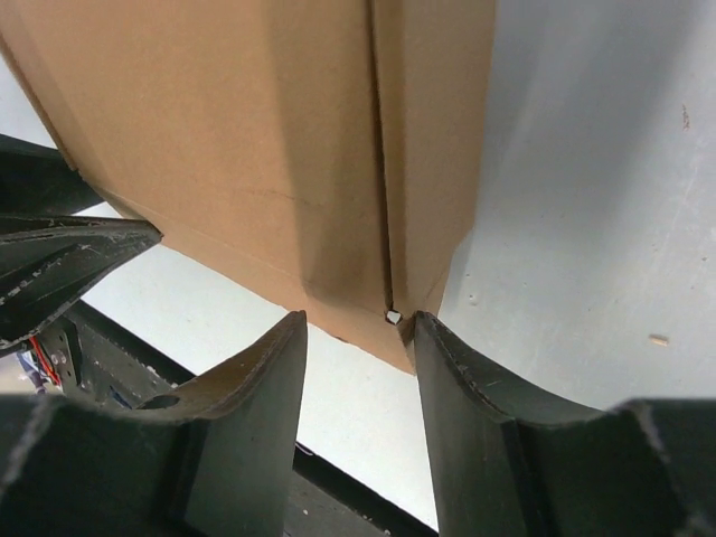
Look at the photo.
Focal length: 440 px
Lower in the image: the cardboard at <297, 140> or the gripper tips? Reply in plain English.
The gripper tips are lower in the image.
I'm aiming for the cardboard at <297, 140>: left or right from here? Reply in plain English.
Easy: left.
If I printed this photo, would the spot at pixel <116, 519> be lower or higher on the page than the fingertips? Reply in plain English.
In the photo, the spot at pixel <116, 519> appears lower than the fingertips.
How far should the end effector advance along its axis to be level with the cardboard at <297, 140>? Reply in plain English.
Still 20 mm.
